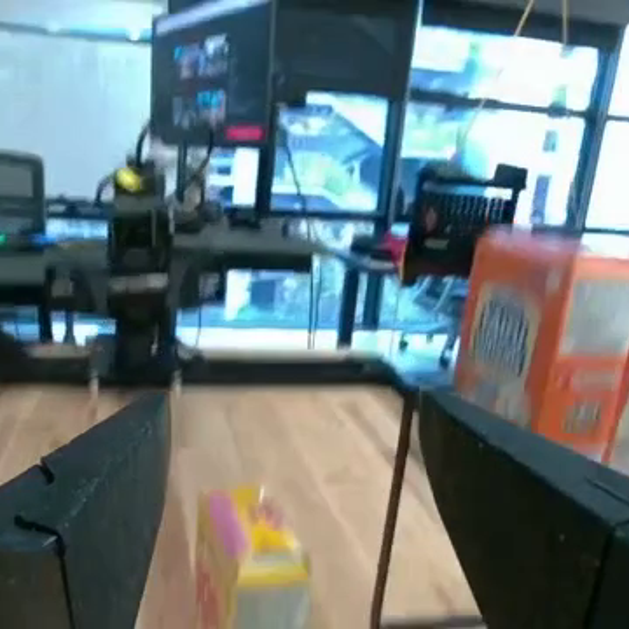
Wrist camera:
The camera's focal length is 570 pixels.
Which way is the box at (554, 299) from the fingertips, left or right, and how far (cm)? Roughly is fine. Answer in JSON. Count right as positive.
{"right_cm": 12}
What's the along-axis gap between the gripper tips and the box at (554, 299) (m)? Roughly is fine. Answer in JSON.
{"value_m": 0.14}
